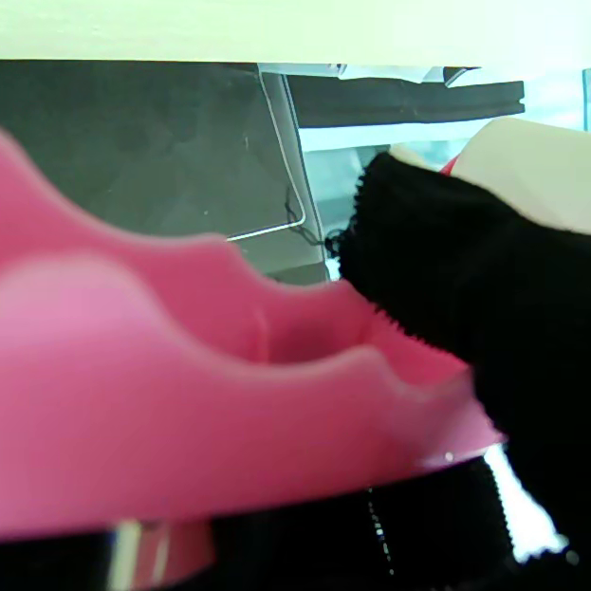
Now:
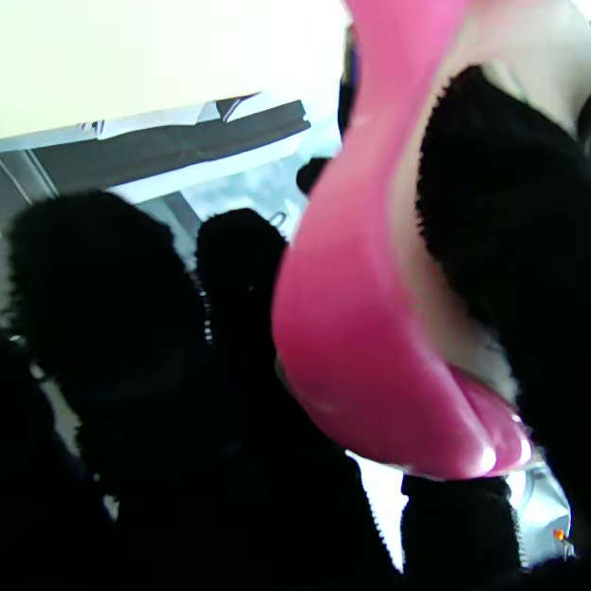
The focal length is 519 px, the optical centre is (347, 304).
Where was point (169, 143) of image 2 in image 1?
[394, 96]
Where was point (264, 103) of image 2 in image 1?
[484, 78]
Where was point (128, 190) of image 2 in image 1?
[350, 132]
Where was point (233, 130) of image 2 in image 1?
[451, 97]
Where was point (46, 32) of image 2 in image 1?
out of view
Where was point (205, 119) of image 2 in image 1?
[430, 80]
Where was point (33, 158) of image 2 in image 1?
[285, 84]
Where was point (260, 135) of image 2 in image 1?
[474, 108]
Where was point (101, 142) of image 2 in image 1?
[339, 82]
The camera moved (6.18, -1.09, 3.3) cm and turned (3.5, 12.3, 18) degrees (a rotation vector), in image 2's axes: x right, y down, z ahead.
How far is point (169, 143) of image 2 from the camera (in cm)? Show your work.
In image 1: (394, 96)
Lens distortion: small
Without the rotation = (394, 96) rotated by (-3.5, -12.3, -18) degrees = (223, 142)
Parallax in x = 223 - 169 = 54 px
Pixels from centre = 223 - 347 = -124 px
Depth = (focal length * move right - pixels from centre * move ahead) / parallax = (519 * 6.18 - (-124) * 3.3) / 54 = (3207.42 - (-409.2)) / 54 = 3616.62 / 54 = 67.0 cm
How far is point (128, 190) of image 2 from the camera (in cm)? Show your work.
In image 1: (350, 132)
Lens distortion: small
Without the rotation = (350, 132) rotated by (-3.5, -12.3, -18) degrees = (190, 186)
Parallax in x = 190 - 128 = 62 px
Pixels from centre = 190 - 347 = -157 px
Depth = (focal length * move right - pixels from centre * move ahead) / parallax = (519 * 6.18 - (-157) * 3.3) / 62 = (3207.42 - (-518.1)) / 62 = 3725.52 / 62 = 60.1 cm
